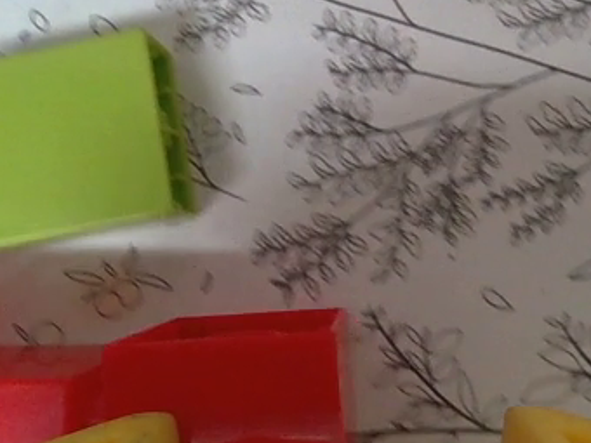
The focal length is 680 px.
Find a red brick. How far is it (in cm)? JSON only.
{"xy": [251, 438], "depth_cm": 9.1}
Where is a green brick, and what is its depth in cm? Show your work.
Pixel: (56, 160)
Edges: (34, 48), (70, 236)
Size in the image = sqrt((70 - 34)**2 + (236 - 48)**2) = 191 px
Actual size ~ 3.2 cm
Depth = focal length * actual size / size in the image = 680 * 3.2 / 191 = 11.4 cm
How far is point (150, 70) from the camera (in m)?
0.110
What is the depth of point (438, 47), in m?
0.123
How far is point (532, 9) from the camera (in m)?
0.122
